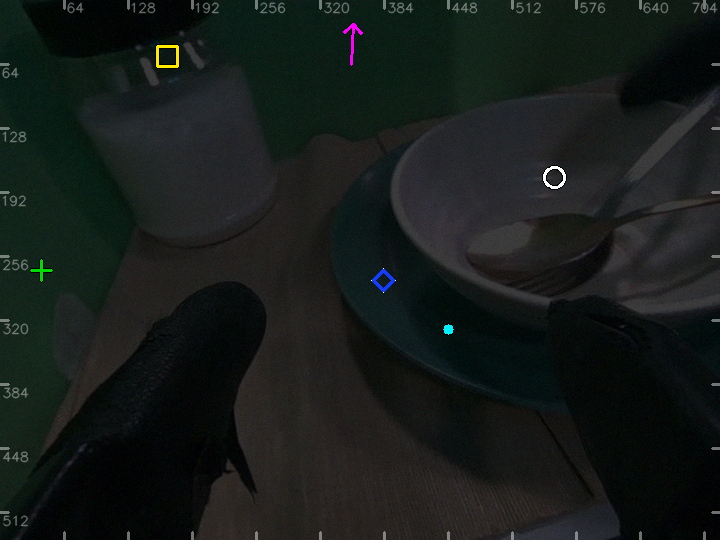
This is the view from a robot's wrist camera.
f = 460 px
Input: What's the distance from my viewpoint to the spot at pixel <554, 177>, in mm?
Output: 257
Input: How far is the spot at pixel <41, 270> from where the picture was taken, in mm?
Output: 250
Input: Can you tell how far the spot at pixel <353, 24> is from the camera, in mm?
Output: 349
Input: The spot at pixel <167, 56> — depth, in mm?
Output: 253
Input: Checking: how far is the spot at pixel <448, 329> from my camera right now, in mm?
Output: 204
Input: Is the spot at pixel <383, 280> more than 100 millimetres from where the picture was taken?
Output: yep
